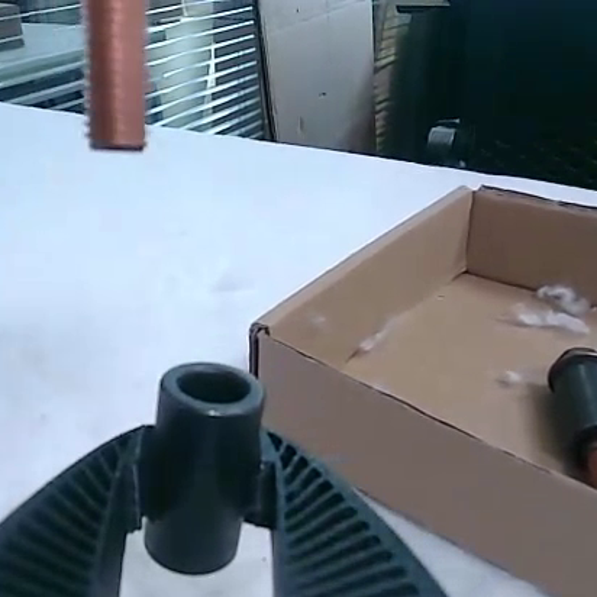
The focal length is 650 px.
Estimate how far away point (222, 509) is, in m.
0.12
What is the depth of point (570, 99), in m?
0.65
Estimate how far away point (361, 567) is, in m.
0.09
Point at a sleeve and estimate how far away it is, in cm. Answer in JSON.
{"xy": [206, 435], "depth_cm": 11.4}
